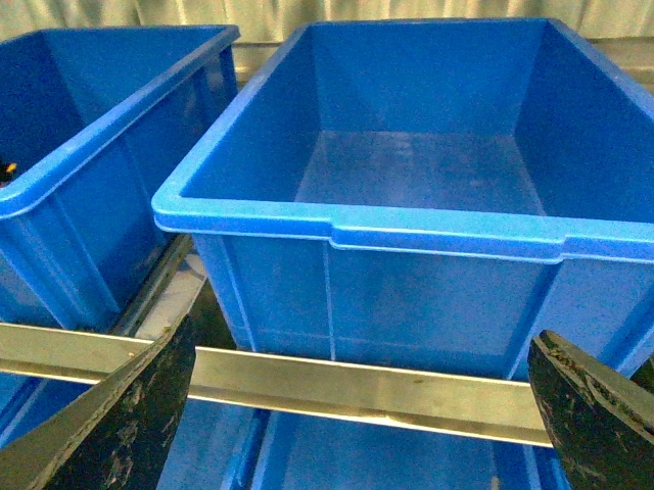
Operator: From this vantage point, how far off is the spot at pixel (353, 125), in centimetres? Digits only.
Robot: 68.3
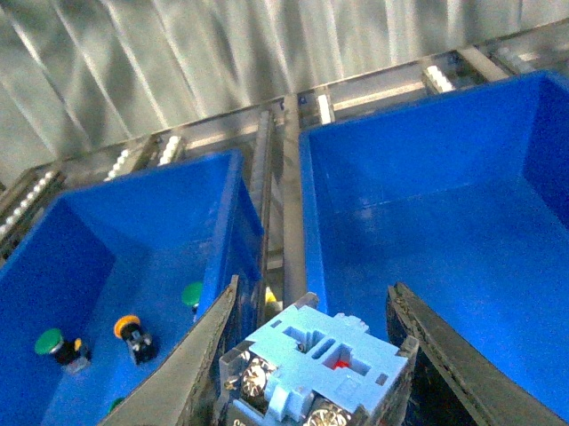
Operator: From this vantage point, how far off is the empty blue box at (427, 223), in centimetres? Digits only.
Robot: 58.4
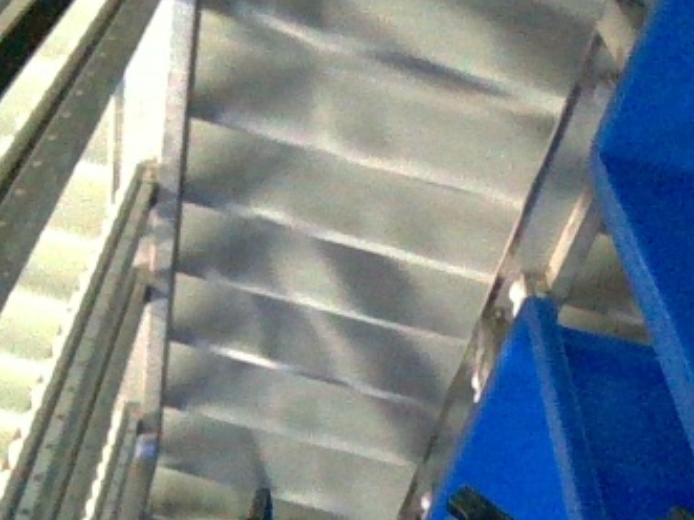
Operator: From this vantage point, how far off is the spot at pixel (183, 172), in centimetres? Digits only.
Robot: 110.6
